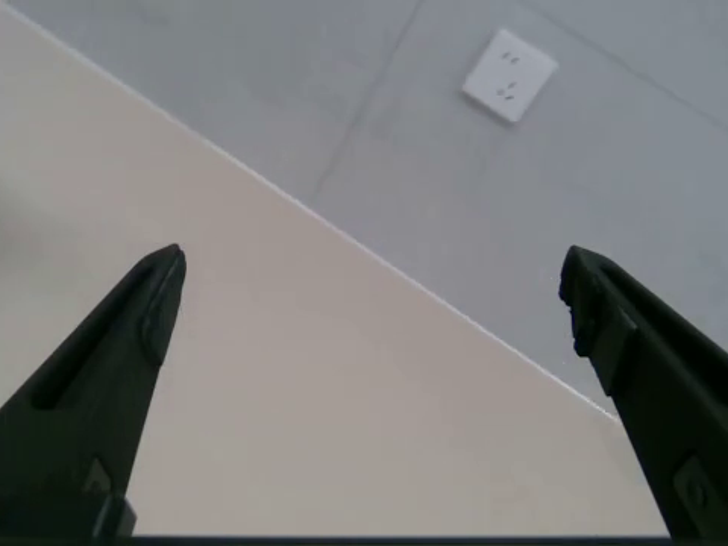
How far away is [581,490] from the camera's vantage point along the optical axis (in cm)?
54.4

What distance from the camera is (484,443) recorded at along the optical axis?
1.687ft

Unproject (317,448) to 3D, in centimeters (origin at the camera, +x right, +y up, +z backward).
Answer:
(-3.8, -14.2, -40.0)

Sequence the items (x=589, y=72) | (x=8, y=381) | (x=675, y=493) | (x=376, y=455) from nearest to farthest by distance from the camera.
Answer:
(x=675, y=493)
(x=8, y=381)
(x=376, y=455)
(x=589, y=72)

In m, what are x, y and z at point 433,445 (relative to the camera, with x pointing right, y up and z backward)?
(0.065, -0.163, -0.473)

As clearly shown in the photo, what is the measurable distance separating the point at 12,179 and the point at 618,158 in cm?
67.9

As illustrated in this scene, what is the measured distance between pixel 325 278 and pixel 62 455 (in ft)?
1.67

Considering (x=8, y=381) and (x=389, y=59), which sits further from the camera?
(x=389, y=59)

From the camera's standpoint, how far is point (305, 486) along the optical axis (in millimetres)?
371

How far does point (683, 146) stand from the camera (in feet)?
2.04

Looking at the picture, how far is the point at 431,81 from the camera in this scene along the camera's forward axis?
665 mm

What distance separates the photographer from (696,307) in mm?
692

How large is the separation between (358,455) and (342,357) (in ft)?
0.34

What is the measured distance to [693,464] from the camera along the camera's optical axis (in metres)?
0.08

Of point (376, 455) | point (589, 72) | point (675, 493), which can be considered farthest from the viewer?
point (589, 72)

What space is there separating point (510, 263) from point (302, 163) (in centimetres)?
34.5

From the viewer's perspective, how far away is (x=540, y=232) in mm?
708

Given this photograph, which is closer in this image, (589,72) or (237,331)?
(237,331)

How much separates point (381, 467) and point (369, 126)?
473mm

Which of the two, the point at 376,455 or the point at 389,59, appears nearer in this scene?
the point at 376,455

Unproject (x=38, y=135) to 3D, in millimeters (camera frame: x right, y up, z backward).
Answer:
(-340, 143, -501)

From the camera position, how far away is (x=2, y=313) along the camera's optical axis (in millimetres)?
339

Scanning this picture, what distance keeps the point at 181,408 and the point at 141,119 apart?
0.43 meters
